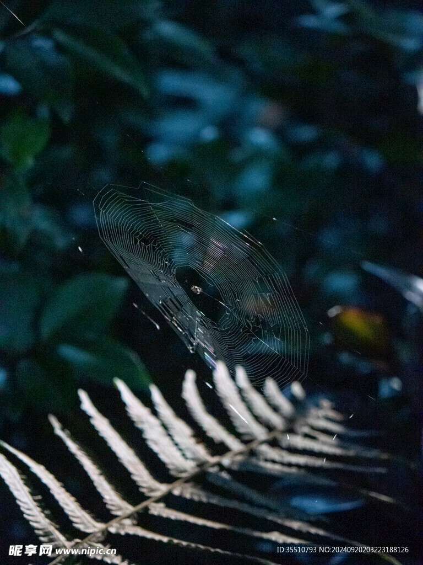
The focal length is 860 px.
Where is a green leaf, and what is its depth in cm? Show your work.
Pixel: (106, 56)
Edges: (53, 30), (146, 83)
Span in pixels = sqrt((146 - 53)**2 + (83 - 30)**2) = 107 px
Real span ~ 8.5 cm
Depth = focal length * real span / span in pixels = 860 * 8.5 / 107 = 68.3 cm
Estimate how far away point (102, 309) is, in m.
0.697
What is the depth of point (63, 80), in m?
0.681
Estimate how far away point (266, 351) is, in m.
0.627
